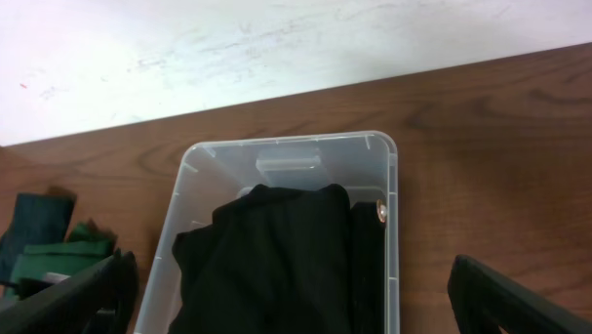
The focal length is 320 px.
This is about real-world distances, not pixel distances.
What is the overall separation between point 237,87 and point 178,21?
0.502 feet

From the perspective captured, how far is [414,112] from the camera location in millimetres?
490

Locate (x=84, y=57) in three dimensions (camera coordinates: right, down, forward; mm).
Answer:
(-358, -186, 524)

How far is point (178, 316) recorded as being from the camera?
34.8 centimetres

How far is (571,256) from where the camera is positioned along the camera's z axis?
0.35m

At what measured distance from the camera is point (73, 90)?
60.6 cm

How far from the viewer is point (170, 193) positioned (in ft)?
1.91

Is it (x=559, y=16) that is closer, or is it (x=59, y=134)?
(x=559, y=16)

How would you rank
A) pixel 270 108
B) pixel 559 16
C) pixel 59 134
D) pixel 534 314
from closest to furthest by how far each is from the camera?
1. pixel 534 314
2. pixel 559 16
3. pixel 270 108
4. pixel 59 134

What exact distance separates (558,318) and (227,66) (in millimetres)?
532

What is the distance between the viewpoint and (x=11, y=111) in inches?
27.07

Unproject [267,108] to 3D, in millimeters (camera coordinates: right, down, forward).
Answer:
(-53, -109, 591)

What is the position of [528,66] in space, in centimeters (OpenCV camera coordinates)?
(33.9, -14.6, 45.9)

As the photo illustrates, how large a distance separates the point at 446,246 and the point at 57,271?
59.8 centimetres

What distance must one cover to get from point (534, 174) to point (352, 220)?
0.26 meters

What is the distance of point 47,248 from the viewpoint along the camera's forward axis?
1.746ft

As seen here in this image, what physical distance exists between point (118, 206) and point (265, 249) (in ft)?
1.37

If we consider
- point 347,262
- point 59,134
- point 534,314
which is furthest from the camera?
point 59,134

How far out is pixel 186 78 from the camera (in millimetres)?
558

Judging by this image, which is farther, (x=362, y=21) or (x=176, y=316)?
(x=362, y=21)

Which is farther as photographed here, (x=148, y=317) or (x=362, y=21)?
(x=362, y=21)

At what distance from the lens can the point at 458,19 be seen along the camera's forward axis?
16.59 inches

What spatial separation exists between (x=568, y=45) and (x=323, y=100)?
36.3 cm
